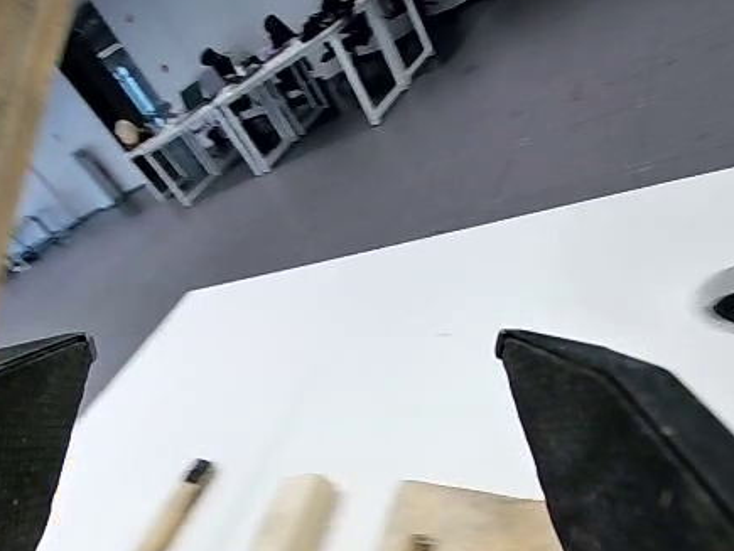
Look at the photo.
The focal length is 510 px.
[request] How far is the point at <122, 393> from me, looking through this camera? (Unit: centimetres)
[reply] approx. 64.7cm
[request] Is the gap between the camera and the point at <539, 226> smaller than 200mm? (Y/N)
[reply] N
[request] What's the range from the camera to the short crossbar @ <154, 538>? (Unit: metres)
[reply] approx. 0.370m
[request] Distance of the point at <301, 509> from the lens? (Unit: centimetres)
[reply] approx. 31.0cm
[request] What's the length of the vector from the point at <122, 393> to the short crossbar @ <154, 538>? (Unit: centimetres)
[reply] approx. 32.6cm
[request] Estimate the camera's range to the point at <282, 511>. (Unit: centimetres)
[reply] approx. 31.8cm
